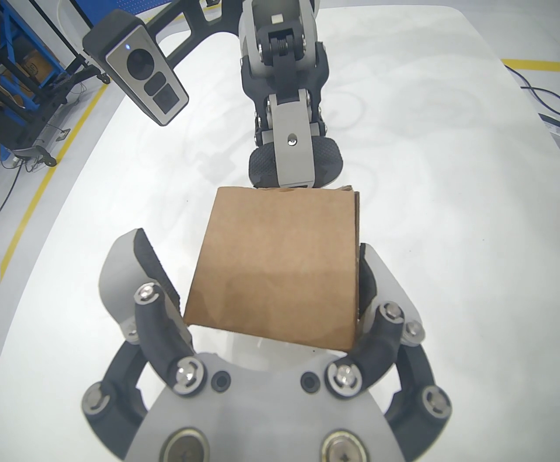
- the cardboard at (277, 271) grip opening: 7.9 centimeters
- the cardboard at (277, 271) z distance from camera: 9.9 centimeters
